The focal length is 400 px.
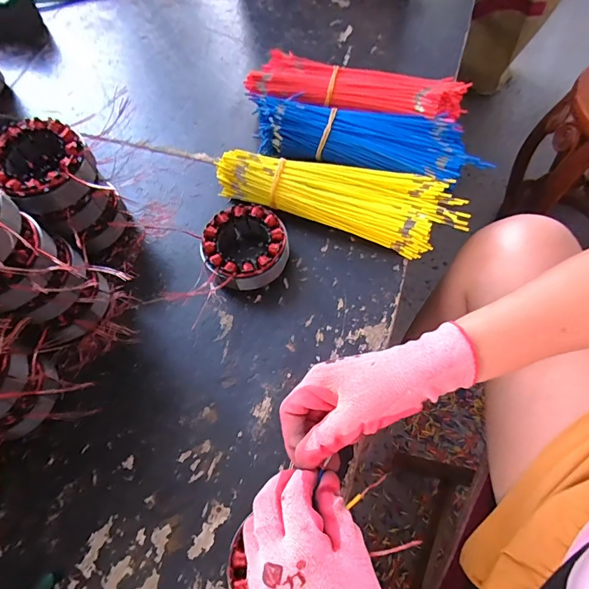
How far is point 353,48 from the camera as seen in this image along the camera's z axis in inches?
24.27

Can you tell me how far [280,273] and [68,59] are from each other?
1.620 ft

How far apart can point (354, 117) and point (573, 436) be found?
0.419 m

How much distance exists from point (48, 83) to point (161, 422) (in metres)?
0.526

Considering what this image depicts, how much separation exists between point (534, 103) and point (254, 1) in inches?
39.99

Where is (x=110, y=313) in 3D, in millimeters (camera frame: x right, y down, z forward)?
(-192, 22, 427)

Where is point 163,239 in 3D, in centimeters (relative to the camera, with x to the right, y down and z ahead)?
(-14.9, -5.9, 47.5)

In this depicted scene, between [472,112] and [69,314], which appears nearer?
[69,314]

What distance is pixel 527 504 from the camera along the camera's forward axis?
0.383 meters

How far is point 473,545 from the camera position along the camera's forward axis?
421mm

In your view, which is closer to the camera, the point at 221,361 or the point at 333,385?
the point at 333,385

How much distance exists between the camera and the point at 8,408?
33.6cm

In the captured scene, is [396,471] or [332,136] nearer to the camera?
[332,136]

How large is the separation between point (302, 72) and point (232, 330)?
33.9 cm

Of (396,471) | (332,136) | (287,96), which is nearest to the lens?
(332,136)

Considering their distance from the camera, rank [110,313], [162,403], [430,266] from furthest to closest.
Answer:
[430,266] > [110,313] > [162,403]

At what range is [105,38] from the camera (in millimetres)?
665

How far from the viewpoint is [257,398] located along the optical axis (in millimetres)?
371

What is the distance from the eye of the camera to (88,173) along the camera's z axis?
398 mm

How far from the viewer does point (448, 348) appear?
0.274 m

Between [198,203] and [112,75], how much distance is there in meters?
0.278

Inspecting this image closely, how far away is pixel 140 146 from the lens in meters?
0.540

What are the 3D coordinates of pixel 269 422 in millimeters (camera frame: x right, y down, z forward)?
(-23, 119, 357)
